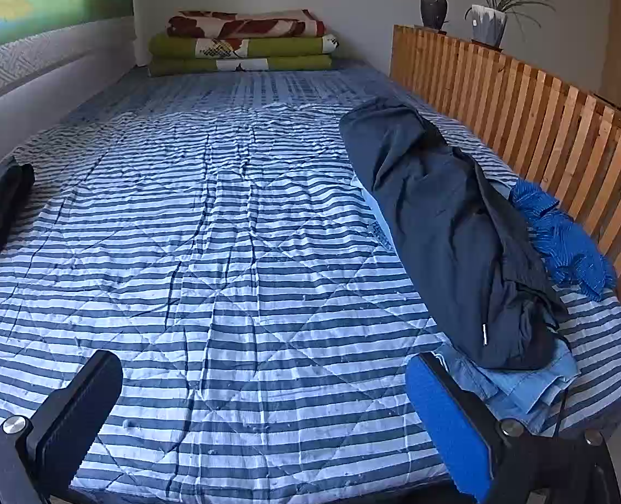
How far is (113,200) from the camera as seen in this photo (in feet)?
1.631

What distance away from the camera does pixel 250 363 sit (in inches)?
11.94

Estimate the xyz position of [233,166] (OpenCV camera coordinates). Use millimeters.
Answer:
(-138, -156, 589)

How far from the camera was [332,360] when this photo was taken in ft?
1.030

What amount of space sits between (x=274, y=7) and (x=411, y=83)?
96.5cm

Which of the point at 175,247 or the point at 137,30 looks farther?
the point at 137,30

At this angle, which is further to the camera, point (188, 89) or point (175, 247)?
point (188, 89)

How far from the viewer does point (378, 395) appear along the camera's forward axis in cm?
28.6

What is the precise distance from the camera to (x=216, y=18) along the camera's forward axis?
1246 mm

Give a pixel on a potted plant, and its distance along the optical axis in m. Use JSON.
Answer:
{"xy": [488, 15], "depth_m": 0.809}

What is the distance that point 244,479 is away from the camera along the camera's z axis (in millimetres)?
214

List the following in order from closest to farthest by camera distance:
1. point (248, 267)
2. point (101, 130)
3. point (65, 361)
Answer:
point (65, 361) < point (248, 267) < point (101, 130)

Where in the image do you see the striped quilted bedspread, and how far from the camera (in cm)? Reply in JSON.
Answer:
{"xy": [218, 270], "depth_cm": 39.7}

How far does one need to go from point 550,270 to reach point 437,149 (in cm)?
25.6

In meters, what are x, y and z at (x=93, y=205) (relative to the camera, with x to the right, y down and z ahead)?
(-0.367, -0.081, 0.486)

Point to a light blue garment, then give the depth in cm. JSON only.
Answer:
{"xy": [519, 382], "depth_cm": 26.0}

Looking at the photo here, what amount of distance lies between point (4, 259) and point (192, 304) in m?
0.351

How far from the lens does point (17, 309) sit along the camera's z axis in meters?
0.306

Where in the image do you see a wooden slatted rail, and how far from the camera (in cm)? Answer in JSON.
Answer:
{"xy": [535, 116], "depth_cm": 62.0}

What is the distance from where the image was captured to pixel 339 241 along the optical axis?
0.453 metres

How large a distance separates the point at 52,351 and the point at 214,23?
1.490m
